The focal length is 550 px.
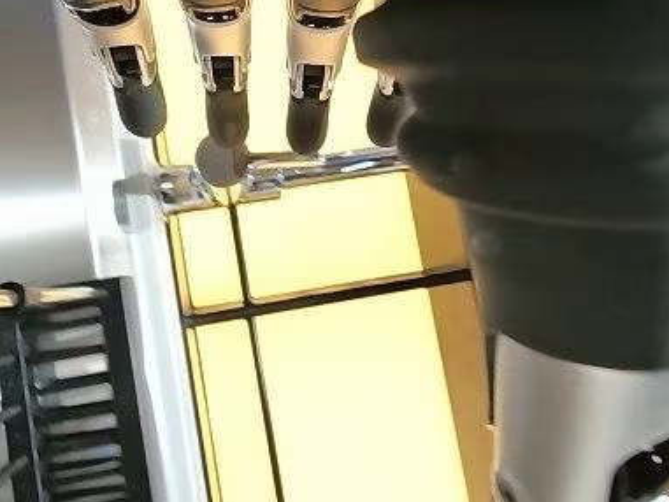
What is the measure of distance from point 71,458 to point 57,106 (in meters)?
0.256

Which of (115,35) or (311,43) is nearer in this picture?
(115,35)

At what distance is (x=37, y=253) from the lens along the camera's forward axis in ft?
1.233

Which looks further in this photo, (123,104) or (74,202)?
(74,202)

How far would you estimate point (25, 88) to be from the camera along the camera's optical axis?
0.384 m

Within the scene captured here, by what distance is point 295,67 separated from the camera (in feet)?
0.550

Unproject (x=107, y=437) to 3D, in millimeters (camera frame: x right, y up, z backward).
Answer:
(-157, -129, -362)

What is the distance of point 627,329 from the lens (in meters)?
0.065

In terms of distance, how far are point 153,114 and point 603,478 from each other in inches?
5.87

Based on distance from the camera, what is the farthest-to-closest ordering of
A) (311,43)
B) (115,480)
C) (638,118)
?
(115,480)
(311,43)
(638,118)

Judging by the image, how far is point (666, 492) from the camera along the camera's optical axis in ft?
0.249

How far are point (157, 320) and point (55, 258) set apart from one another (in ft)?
0.286

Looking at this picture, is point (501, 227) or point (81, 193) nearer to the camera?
point (501, 227)

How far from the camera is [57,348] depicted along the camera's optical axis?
0.358 metres

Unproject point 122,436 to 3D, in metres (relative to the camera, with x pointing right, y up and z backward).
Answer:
(-0.147, -0.128, -0.362)

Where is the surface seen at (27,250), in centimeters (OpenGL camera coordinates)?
(-22.4, 0.1, -37.4)

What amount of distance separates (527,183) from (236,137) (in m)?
0.146

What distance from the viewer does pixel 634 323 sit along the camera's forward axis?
65mm

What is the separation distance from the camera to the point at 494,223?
6.7cm

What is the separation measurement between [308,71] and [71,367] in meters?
0.292

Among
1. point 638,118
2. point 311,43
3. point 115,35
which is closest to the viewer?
point 638,118

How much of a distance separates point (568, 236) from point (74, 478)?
15.38 inches

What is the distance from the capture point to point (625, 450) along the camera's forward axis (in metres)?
0.073
